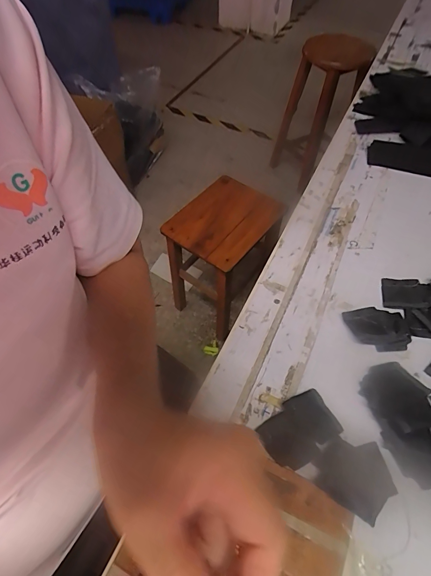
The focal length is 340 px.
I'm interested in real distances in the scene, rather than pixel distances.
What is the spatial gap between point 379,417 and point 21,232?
14.52 inches

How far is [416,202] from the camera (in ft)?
1.912

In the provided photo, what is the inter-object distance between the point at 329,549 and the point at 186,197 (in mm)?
1709

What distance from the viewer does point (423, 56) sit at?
1029mm

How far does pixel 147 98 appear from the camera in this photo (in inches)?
68.70

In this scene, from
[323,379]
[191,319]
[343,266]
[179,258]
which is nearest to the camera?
[323,379]

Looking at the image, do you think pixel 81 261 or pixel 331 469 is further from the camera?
pixel 331 469

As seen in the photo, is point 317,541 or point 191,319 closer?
point 317,541

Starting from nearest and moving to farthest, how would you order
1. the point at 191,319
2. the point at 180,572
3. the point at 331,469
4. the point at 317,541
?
the point at 180,572 → the point at 317,541 → the point at 331,469 → the point at 191,319

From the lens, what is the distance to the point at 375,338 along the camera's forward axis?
0.419 meters

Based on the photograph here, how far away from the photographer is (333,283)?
1.558 feet

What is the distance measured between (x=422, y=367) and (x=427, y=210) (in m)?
0.303

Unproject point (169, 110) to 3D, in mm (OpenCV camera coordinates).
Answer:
(-333, -1282, 2425)

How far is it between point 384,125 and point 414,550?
753mm

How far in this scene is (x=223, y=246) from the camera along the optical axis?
0.918 metres

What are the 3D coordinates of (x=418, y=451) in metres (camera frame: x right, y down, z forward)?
(0.204, 0.164, 0.337)

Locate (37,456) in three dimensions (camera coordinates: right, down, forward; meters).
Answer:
(-0.144, 0.136, 0.271)

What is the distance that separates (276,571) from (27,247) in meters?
0.200

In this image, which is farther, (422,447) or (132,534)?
(422,447)

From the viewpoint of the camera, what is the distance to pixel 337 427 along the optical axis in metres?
0.355

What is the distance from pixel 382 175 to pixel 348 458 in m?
0.518

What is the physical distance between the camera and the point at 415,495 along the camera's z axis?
325mm

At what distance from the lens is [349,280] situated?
0.476m
